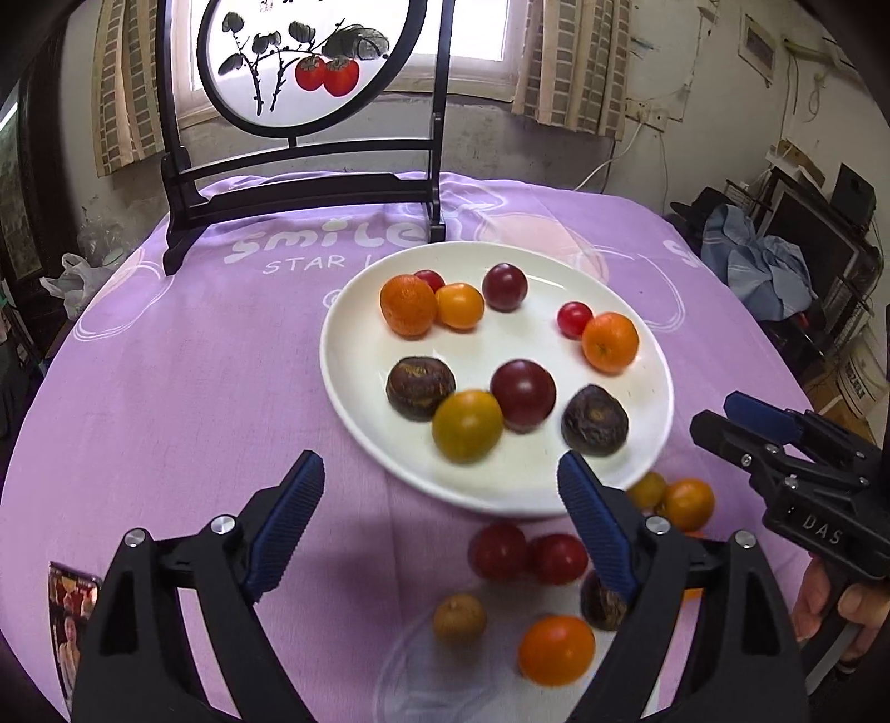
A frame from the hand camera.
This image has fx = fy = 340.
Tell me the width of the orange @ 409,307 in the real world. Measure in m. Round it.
0.04 meters
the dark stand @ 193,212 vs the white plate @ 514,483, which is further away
The dark stand
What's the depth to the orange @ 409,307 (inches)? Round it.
9 inches
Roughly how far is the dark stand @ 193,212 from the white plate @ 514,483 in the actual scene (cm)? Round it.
49 centimeters
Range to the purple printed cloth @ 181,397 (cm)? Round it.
20 centimeters
